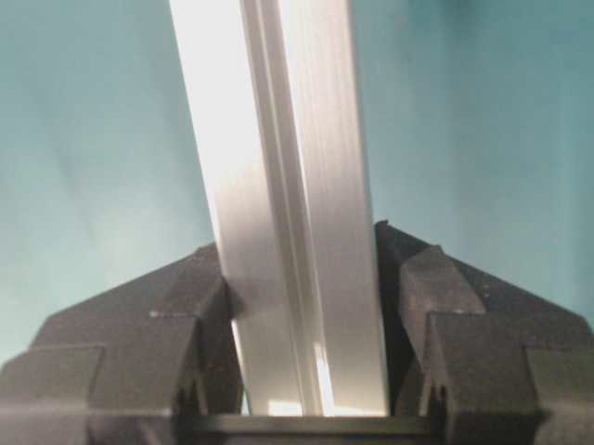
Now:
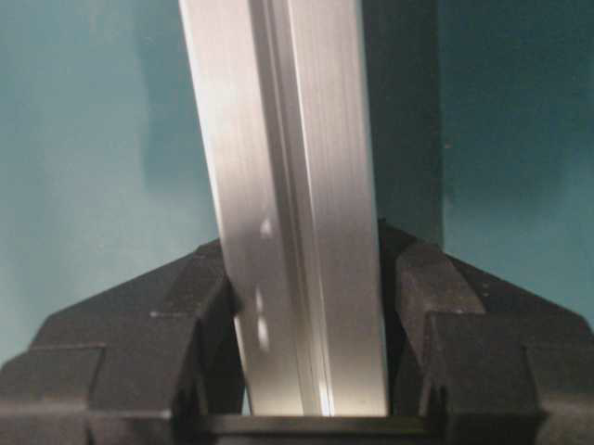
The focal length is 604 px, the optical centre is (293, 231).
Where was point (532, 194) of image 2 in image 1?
[435, 60]
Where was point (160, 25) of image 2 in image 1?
out of view
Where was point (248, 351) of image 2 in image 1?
moved
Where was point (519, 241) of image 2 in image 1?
[432, 87]
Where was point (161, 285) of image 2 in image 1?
on the gripper
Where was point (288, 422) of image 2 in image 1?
on the gripper
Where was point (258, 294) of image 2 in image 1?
moved
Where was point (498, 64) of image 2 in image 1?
out of view
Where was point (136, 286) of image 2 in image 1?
on the gripper
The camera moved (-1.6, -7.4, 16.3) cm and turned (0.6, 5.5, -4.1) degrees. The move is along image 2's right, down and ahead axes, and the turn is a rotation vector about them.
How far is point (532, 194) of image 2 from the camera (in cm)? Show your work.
In image 1: (435, 60)
Lens distortion: small
Without the rotation = (435, 60) rotated by (-0.6, -5.5, 4.1) degrees = (386, 78)
Disparity in x = 386 − 532 = -146 px
Pixels from centre = 386 − 293 = 93 px
Depth = (focal length × move right − pixels from centre × move ahead) ÷ disparity = (604 × (-1.6) − 93 × 16.3) ÷ (-146) = (-966.4 − 1515.9) ÷ (-146) = -2482.3 ÷ (-146) = 17.0 cm
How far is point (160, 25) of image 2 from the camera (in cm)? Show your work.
In image 1: out of view, so can't triangulate
Depth by eye ≈ 15.0 cm
